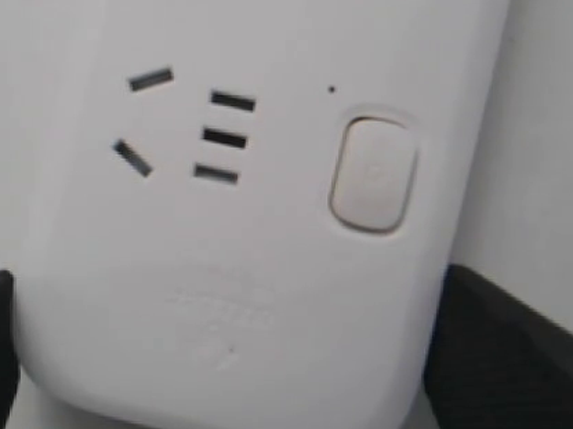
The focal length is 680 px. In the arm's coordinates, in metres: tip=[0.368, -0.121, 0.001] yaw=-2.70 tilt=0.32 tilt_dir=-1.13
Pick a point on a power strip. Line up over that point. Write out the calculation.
Power strip: pixel (234, 279)
Going straight down, the gripper lands at: (226, 345)
Error right in the picture ≈ 0.001 m
Error up in the picture ≈ 0.014 m
Picture right, in the arm's axes = (cos(yaw), sin(yaw)) = (cos(-2.70), sin(-2.70)) = (-0.904, -0.427)
Picture up, in the arm's axes = (-sin(yaw), cos(yaw)) = (0.427, -0.904)
Move = error right * picture right + error up * picture up = 0.001 * (-0.904, -0.427) + 0.014 * (0.427, -0.904) = (0.005, -0.013) m
New position = tip + move = (0.368, -0.121) + (0.005, -0.013) = (0.373, -0.134) m
Length of the move = sqrt(0.005^2 + (-0.013)^2) = 0.014 m
Lined up to begin with (within 0.02 m)? 0.014 < 0.02, so yes
